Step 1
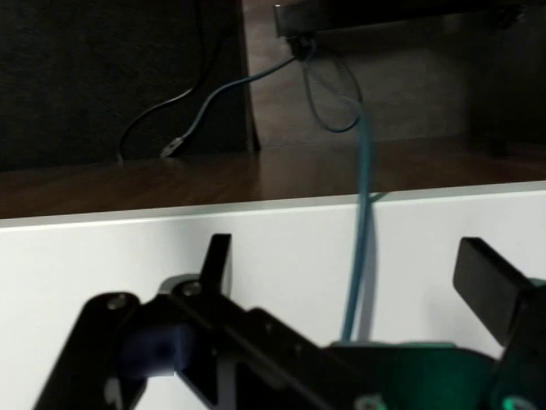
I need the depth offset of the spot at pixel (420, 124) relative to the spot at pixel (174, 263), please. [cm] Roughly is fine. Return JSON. {"estimate_cm": 81}
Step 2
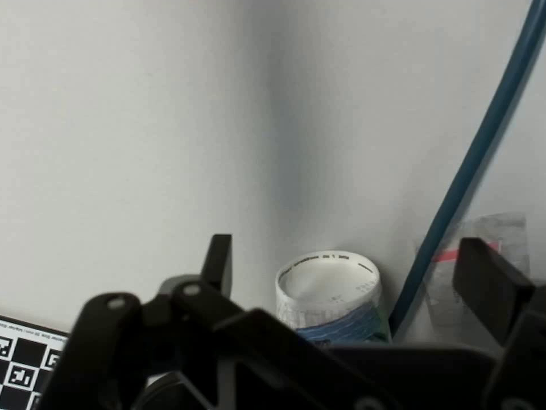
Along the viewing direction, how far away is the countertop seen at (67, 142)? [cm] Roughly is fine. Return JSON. {"estimate_cm": 23}
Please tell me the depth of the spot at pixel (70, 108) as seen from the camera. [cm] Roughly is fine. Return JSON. {"estimate_cm": 22}
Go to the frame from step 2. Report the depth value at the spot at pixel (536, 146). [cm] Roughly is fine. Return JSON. {"estimate_cm": 24}
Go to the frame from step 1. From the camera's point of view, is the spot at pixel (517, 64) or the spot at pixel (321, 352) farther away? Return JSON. {"estimate": "spot at pixel (517, 64)"}
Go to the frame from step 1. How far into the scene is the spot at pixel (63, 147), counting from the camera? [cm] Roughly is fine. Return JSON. {"estimate_cm": 116}
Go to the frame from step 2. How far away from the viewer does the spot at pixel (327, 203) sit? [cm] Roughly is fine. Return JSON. {"estimate_cm": 25}
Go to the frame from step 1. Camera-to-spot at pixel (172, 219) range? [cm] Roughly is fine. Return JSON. {"estimate_cm": 32}
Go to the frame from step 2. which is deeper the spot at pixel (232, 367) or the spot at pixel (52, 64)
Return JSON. {"estimate": "spot at pixel (52, 64)"}
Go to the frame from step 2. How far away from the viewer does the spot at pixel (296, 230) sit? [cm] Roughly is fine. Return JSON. {"estimate_cm": 26}
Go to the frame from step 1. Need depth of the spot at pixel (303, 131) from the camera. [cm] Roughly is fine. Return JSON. {"estimate_cm": 115}
